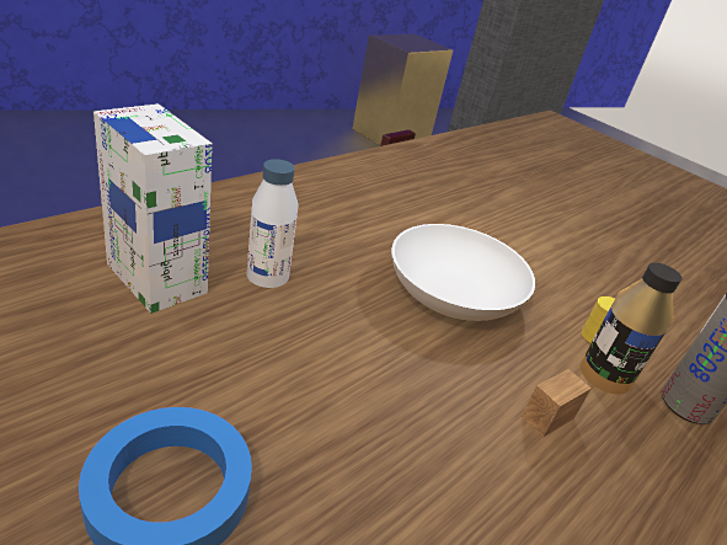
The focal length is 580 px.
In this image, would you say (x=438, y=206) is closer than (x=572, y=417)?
No

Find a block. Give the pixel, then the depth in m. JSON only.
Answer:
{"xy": [555, 402], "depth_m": 0.494}

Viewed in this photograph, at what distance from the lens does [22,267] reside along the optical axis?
1.888 feet

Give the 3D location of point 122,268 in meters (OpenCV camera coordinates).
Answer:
(-0.238, -0.004, 0.573)

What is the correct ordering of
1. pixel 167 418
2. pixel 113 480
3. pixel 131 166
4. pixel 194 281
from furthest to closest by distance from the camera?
pixel 194 281
pixel 131 166
pixel 167 418
pixel 113 480

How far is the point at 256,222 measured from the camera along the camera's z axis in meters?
0.577

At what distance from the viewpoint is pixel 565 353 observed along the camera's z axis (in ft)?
2.020

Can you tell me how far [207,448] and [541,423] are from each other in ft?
0.937

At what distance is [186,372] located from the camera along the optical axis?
1.652ft

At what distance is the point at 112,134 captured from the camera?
19.38 inches

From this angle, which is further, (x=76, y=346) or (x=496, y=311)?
(x=496, y=311)

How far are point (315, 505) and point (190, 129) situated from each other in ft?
1.083

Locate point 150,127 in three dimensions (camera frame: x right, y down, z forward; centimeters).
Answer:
(-18.4, -12.6, 50.0)

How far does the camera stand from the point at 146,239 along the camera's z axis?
506mm

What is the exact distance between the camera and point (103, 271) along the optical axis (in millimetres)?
593

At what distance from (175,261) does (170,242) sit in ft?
0.074

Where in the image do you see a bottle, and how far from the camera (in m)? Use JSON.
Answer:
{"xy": [631, 330], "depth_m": 0.535}

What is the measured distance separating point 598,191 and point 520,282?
43.3 centimetres

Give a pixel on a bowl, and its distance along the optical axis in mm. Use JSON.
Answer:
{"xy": [461, 272], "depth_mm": 700}

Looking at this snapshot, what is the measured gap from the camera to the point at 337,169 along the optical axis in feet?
2.894
